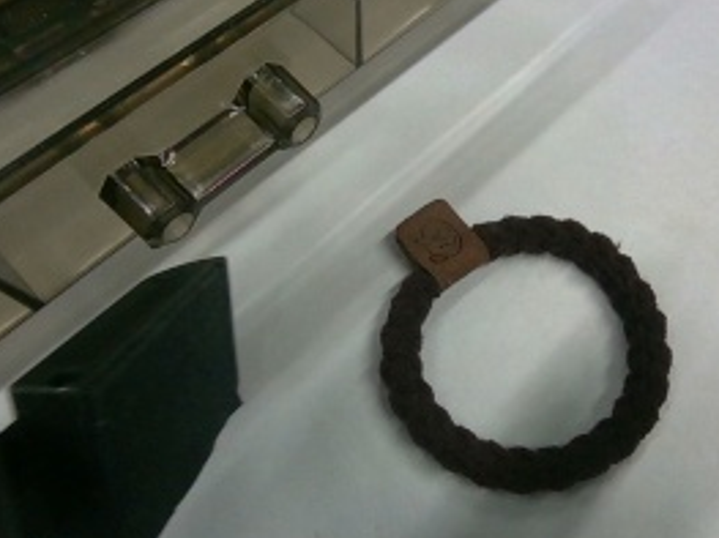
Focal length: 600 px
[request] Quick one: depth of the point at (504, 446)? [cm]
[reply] 11.8 cm.
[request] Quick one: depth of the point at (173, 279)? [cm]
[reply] 8.7 cm.
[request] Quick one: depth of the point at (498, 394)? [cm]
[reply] 12.2 cm.
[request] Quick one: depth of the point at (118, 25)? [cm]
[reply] 16.5 cm.
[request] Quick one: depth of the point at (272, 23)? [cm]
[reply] 9.1 cm.
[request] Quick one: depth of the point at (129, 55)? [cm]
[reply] 16.4 cm.
